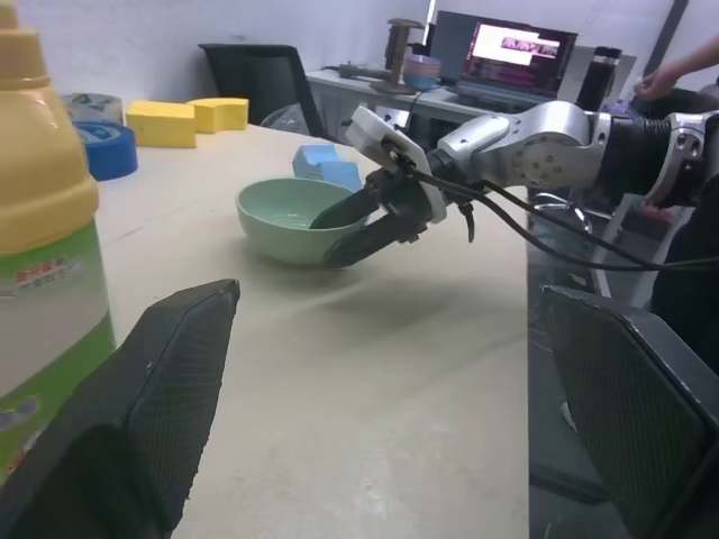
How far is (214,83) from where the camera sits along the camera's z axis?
972mm

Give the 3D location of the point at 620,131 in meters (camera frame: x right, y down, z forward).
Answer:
(0.199, -0.106, 0.333)

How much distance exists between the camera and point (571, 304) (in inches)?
3.39

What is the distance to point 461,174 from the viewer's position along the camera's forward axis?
36.2cm

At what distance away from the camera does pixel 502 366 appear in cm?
33.6

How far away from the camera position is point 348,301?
0.38 m

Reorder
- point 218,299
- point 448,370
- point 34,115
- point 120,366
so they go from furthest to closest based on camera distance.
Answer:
point 448,370 → point 34,115 → point 218,299 → point 120,366

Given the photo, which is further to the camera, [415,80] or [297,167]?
[415,80]

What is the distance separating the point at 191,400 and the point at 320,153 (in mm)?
505

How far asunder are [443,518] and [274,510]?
0.282ft

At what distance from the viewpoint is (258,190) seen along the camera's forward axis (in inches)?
17.41

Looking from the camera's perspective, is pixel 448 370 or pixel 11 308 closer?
pixel 11 308

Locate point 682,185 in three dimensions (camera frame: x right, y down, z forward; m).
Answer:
(0.246, -0.065, 0.332)

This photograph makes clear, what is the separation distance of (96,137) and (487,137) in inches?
19.21

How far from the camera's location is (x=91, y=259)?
0.18 m

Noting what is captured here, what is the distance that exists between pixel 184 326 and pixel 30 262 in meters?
0.12

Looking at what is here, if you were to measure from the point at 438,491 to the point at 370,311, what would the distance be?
0.16 metres

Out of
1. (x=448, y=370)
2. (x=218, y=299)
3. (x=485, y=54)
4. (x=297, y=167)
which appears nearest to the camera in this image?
(x=218, y=299)

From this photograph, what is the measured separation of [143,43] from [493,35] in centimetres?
110.1

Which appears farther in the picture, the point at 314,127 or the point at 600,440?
the point at 314,127

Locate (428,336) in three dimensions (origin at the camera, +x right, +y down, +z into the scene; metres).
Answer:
(0.055, 0.052, 0.354)

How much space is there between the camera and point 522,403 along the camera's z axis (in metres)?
0.31

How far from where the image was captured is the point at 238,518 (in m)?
0.21
